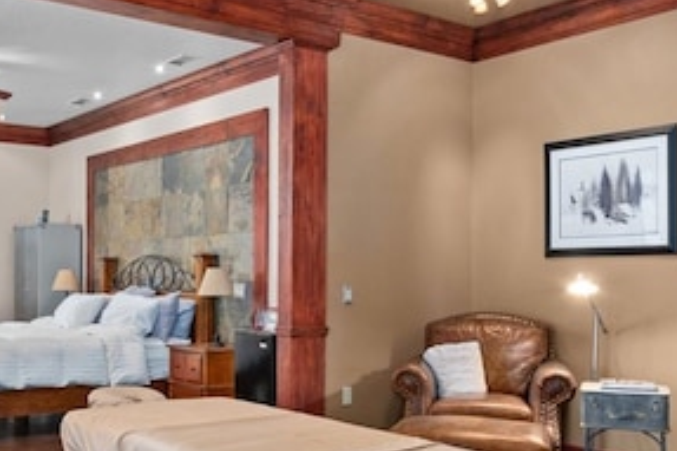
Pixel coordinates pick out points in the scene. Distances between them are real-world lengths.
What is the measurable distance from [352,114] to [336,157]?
31 cm

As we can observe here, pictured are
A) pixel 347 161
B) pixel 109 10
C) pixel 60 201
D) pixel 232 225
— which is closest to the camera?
pixel 109 10

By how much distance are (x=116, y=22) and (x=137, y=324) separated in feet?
8.19

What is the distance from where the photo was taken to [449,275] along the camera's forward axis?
236 inches

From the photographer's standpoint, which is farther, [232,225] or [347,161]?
[232,225]

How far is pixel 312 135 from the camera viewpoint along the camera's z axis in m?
5.30

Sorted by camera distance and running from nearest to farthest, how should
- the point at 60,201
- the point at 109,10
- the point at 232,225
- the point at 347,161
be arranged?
1. the point at 109,10
2. the point at 347,161
3. the point at 232,225
4. the point at 60,201

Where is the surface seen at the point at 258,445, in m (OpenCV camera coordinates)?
(-0.24, 0.65, 2.54)

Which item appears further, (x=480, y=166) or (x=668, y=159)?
(x=480, y=166)

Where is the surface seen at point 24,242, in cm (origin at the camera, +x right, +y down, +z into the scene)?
(-340, 18, 930)

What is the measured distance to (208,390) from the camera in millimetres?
6058

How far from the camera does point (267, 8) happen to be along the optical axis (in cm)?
504

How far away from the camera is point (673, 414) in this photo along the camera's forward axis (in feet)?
16.2

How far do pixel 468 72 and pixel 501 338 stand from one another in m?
1.93

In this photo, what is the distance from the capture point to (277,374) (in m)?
5.22

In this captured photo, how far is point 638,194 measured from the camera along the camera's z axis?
5172 millimetres

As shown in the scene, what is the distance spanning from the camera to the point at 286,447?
2.51 metres

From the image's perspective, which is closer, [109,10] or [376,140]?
[109,10]

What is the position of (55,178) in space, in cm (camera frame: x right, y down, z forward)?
(-327, -54, 997)

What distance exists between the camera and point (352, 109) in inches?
217

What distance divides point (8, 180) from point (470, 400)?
21.8 feet

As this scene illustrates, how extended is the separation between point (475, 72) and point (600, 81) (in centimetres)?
102

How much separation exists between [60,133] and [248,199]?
152 inches
